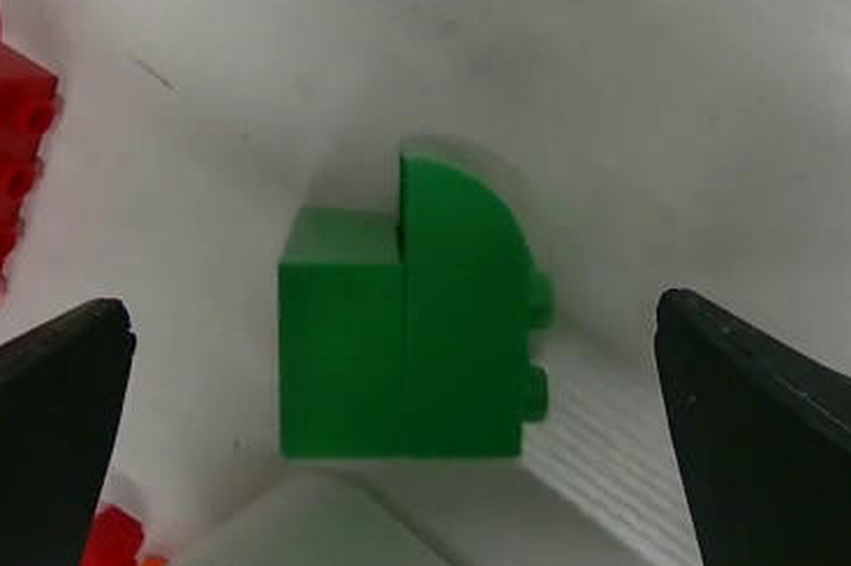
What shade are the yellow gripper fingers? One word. Black
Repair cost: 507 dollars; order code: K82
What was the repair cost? The repair cost was 507 dollars.
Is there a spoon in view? No, there's no spoon.
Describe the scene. Green toy bricks, one with a curved edge and studs, lie on a pale surface between two dark gripper fingers. Red pieces are partly visible at the left edge and bottom left. A pale object and a ribbed white area are near the bottom.
